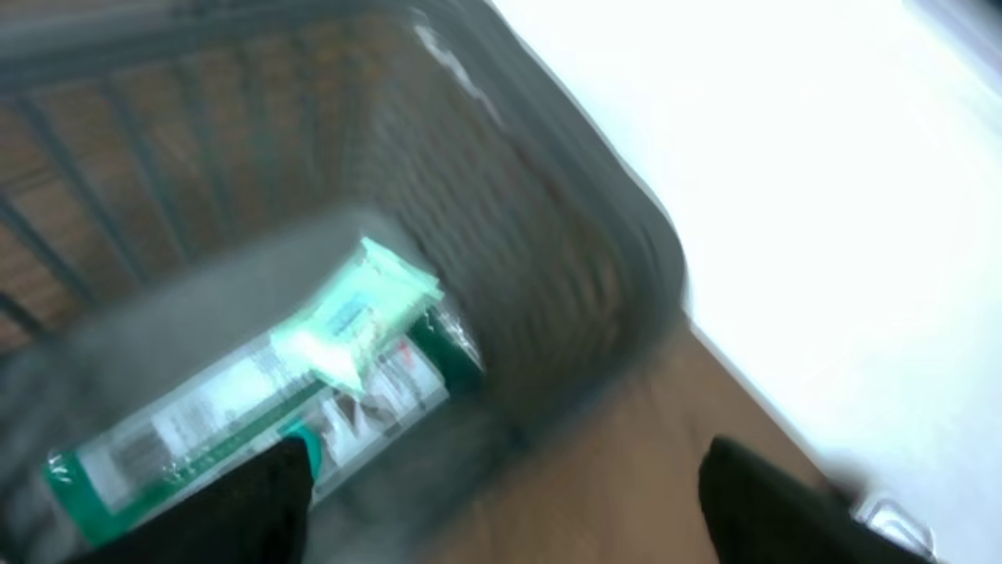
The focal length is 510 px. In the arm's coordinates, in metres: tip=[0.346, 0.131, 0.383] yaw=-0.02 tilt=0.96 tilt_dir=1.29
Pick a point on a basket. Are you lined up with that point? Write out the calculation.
Basket: at (210, 119)
Spot straight below the gripper: (344, 512)
Error right in the picture ≈ -0.127 m
Error up in the picture ≈ 0.223 m
Picture right, in the arm's axes = (cos(yaw), sin(yaw)) = (cos(-0.02), sin(-0.02)) = (1.000, -0.020)
Picture up, in the arm's axes = (-sin(yaw), cos(yaw)) = (0.020, 1.000)
Move = error right × picture right + error up × picture up = -0.127 × (1.000, -0.020) + 0.223 × (0.020, 1.000) = (-0.123, 0.226) m
Target = tip + move = (0.346, 0.131) + (-0.123, 0.226) = (0.223, 0.357) m
Length of the move = √((-0.123)² + 0.226²) = 0.257 m
Lined up (within 0.02 m)? 0.257 ≥ 0.02, so no
